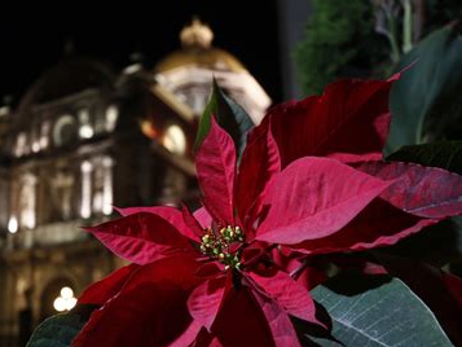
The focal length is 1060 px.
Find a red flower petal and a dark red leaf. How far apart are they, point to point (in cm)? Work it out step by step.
Red flower petal: at (140, 330), depth: about 63.9 cm
Dark red leaf: at (369, 231), depth: about 63.4 cm
Offset in the image plane: about 14.9 cm
Depth offset = 63.9 - 63.4 = 0.5 cm
Straight-line distance = sqrt(offset in the image plane^2 + depth offset^2) = sqrt(14.9^2 + 0.5^2) = 14.9 cm
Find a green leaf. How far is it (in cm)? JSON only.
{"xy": [426, 83], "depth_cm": 90.0}
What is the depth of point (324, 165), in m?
0.612
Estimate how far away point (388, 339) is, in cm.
58.3
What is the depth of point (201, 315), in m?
0.623
